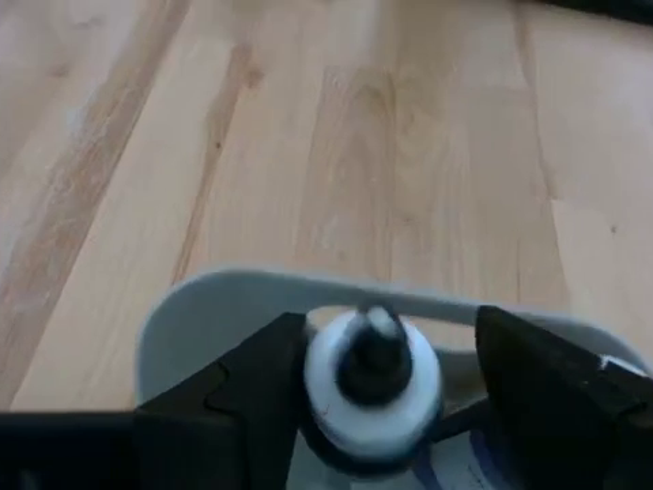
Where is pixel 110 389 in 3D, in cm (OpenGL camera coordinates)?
(-8.2, -5.5, -17.3)

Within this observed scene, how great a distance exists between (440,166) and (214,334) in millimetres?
175

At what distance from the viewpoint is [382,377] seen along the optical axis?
0.279ft

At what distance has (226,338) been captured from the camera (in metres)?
0.120

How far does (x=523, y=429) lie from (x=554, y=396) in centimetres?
1.5

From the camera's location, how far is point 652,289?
0.226 meters

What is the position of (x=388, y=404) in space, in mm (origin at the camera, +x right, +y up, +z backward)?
(12, -31, -86)

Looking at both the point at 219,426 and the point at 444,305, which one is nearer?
the point at 219,426

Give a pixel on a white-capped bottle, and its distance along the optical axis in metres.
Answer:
(372, 370), 0.085 metres

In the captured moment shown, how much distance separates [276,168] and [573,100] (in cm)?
21.4

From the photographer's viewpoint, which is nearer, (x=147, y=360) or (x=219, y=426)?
(x=219, y=426)

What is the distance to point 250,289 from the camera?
0.378 ft

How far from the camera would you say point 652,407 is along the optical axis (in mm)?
58

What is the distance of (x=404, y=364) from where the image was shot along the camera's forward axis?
0.086 metres

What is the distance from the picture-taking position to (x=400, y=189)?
23.8 cm

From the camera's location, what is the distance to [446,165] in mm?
251

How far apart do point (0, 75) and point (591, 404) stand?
300 mm

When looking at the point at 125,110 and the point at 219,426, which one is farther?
the point at 125,110
